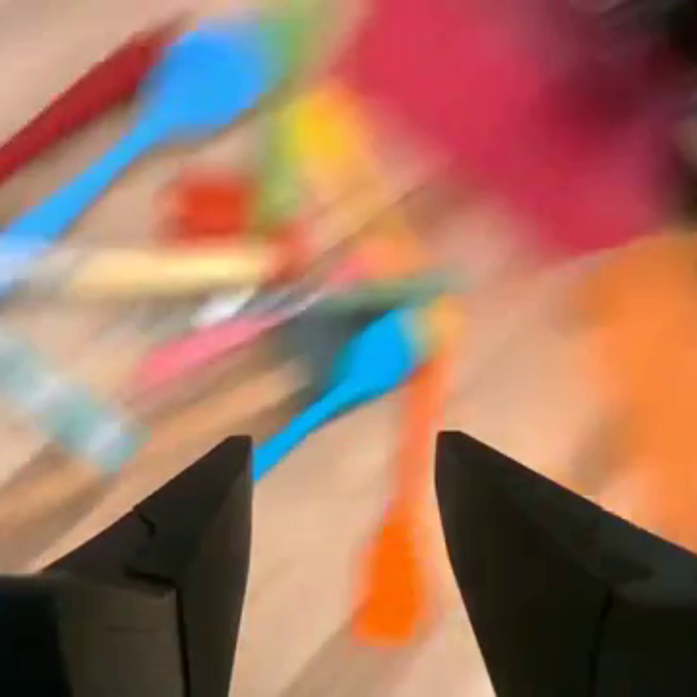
1. If the robot grabbed at the view's centre and missed the red handle, on which side of the red handle did that attempt land, right or left?
Right.
2. Which way, left or right, should you tell someone standing in front of the camera and facing it to turn so the red handle is straight ahead?
Right.
